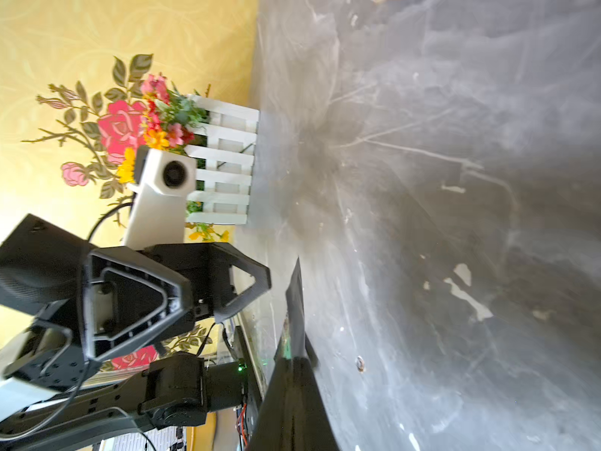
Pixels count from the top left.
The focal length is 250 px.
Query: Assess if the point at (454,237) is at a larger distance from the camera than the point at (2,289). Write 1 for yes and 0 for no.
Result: 0
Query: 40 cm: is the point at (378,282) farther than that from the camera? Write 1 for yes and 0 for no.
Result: 0
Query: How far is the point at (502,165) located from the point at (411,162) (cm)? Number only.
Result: 4.8
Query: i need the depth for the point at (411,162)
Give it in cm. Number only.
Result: 15.6
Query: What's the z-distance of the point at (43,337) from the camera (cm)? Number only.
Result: 22.6
